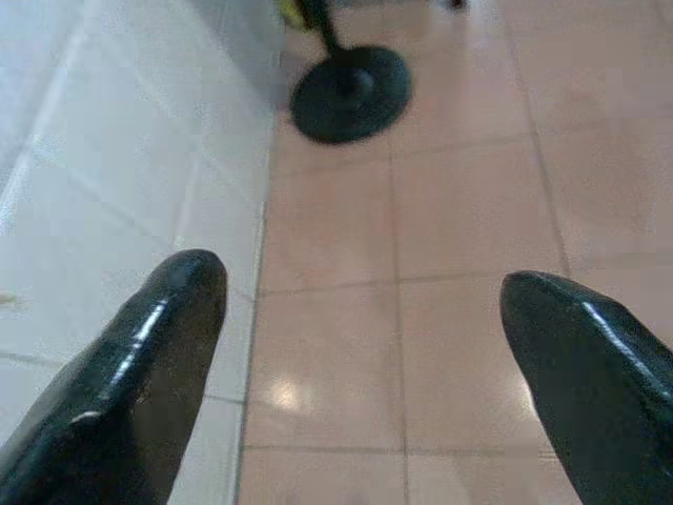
Question: Not the pixel distance, the real one: how far is pixel <67, 230> from pixel <271, 245>, in cm?
Answer: Approximately 48.3 centimeters.

Question: Is pixel <522, 367> or is pixel <67, 230> the farther one from the camera?
Answer: Pixel <67, 230>.

Question: Please determine how far apart pixel <337, 362> and pixel <605, 46> are. Give it in cm.
Answer: Approximately 86.4 centimeters.

